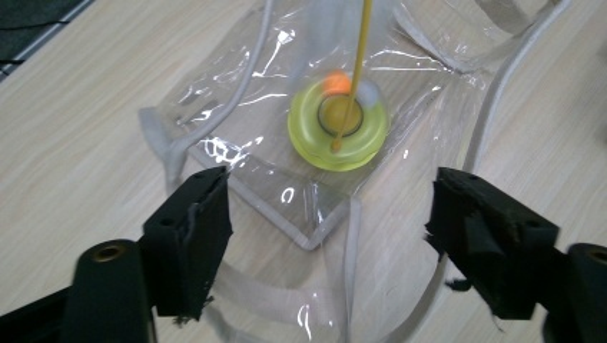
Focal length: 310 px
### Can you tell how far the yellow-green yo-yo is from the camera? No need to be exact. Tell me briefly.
The depth is 0.27 meters.

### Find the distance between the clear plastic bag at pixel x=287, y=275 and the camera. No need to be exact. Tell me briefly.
Approximately 0.29 meters.

